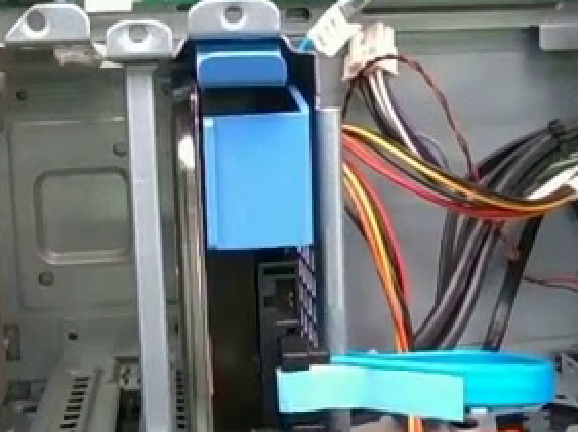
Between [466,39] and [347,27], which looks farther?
[466,39]

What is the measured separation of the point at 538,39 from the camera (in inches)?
12.34

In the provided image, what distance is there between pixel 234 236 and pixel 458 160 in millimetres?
179

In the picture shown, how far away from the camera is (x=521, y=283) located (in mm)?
335

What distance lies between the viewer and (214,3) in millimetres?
147

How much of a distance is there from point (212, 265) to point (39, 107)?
0.535 feet

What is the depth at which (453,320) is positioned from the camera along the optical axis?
0.264 meters

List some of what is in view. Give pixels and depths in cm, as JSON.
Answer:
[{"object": "disk", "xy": [257, 175], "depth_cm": 15.5}]

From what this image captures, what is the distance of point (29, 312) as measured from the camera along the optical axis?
1.009 feet

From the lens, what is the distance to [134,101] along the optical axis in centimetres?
15.3

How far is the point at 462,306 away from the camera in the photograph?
265 millimetres

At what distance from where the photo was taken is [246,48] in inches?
6.00

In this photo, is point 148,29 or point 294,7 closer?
point 148,29

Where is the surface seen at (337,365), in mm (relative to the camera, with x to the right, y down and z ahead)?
(9, 28, 155)

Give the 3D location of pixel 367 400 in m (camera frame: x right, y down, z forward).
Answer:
(0.014, 0.034, 0.154)

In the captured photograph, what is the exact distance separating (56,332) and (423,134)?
0.514 feet

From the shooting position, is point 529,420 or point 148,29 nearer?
point 148,29

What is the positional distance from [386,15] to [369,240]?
4.10 inches
